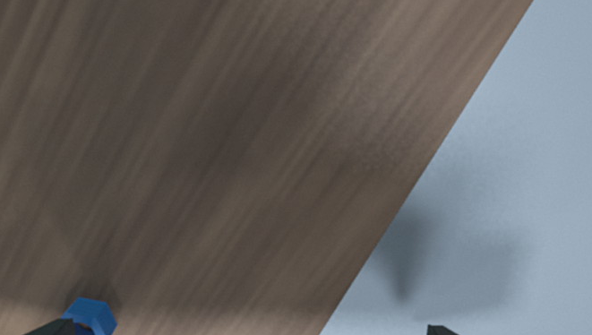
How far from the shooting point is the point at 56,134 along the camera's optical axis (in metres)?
0.12

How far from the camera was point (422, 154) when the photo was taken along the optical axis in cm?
12.7

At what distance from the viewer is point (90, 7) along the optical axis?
0.366 feet

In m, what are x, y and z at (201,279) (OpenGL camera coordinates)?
(-0.031, -0.036, -0.137)

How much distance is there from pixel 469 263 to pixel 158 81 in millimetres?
110

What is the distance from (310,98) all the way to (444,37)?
3.9 cm

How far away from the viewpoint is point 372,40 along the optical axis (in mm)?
117

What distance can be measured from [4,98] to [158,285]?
0.236 ft

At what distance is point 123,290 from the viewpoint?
13.8 centimetres

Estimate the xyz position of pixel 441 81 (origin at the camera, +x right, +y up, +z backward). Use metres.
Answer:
(0.040, 0.024, -0.120)

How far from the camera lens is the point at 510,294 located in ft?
0.46

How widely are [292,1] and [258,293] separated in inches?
3.54

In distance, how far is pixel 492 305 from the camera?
142mm

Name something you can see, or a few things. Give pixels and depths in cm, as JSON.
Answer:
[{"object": "nut", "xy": [96, 320], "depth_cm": 13.1}]

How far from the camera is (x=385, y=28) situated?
116 mm
